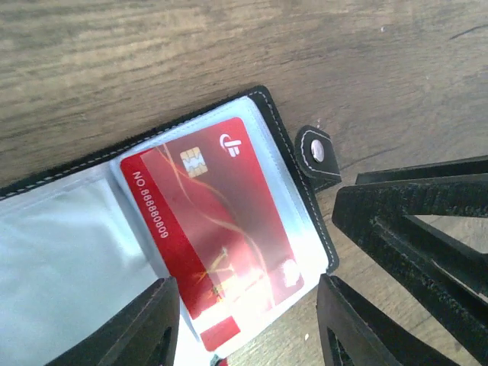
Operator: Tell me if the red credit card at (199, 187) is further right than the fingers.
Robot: nope
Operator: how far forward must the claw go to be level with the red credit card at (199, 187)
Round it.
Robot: Something like 4 cm.
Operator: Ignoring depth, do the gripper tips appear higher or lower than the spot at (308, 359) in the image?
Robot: The gripper tips are higher in the image.
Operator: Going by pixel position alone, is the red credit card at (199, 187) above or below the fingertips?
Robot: The red credit card at (199, 187) appears above the fingertips in the frame.
